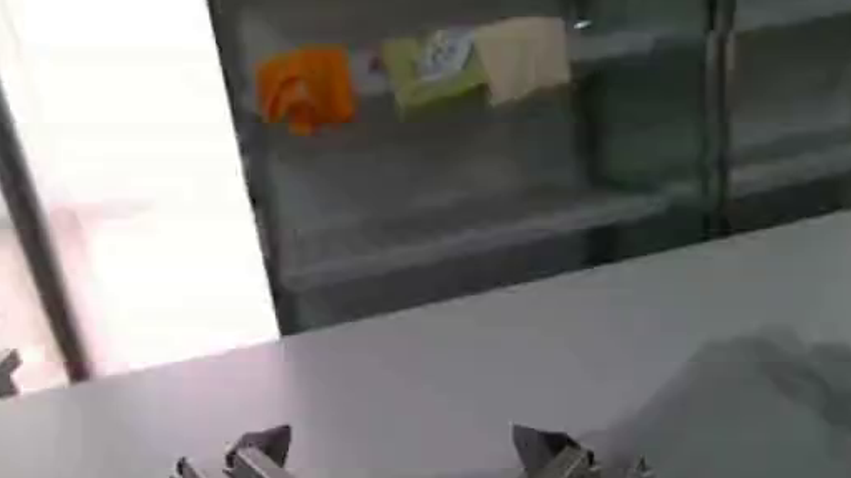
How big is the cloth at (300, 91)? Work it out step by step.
Actual size ≈ 18.2 cm
Opposite edges: (257, 99), (351, 83)
Size in pixels = √((351 − 257)² + (99 − 83)²) = 95 px
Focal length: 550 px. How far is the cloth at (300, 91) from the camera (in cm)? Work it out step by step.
Distance from the camera = focal length × actual size / size in pixels = 550 × 18.2 / 95 = 105.4 cm
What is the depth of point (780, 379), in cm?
37.1
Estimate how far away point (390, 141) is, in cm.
146.4
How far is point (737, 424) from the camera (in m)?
0.334
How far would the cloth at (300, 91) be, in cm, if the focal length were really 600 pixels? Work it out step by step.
Distance from the camera = focal length × actual size / size in pixels = 600 × 18.2 / 95 = 114.9 cm
